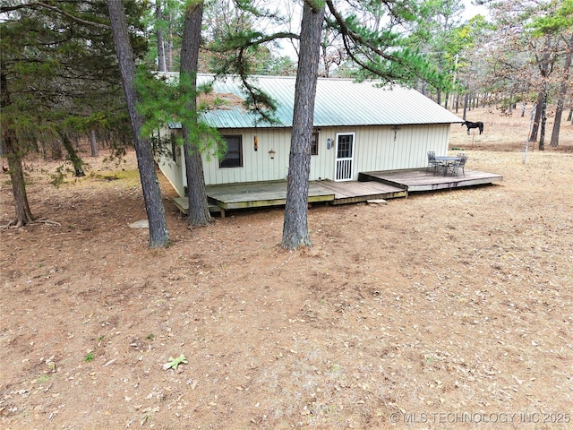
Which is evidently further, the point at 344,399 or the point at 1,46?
the point at 1,46

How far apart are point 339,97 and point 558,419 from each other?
36.9 feet

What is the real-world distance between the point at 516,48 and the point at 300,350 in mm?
20494

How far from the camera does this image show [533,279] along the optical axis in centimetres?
520

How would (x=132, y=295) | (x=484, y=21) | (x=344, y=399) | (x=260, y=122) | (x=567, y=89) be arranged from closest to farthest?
1. (x=344, y=399)
2. (x=132, y=295)
3. (x=260, y=122)
4. (x=567, y=89)
5. (x=484, y=21)

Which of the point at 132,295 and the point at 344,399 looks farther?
the point at 132,295

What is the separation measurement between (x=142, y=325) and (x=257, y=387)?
6.02 ft

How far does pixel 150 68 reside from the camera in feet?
23.7

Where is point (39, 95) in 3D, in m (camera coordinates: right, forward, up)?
(-4.99, 7.16, 2.42)

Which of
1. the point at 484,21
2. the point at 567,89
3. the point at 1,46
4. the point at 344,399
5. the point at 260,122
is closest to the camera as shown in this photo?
the point at 344,399

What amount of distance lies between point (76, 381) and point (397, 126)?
11.1 metres

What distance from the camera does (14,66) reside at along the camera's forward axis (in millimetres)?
6375

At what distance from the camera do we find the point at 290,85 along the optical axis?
12477mm

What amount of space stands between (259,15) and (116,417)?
293 inches

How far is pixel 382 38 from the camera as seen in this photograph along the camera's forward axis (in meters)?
6.99

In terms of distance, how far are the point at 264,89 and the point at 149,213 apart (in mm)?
6911

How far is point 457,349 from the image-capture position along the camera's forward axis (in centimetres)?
377

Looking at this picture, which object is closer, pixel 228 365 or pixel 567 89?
pixel 228 365

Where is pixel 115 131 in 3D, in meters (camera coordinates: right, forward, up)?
(-3.38, 6.98, 1.65)

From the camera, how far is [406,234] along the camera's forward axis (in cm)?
719

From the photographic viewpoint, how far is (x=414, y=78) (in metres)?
7.71

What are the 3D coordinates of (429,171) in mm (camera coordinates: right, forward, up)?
(4956, 12281, 1507)

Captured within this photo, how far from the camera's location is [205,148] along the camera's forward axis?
5188mm
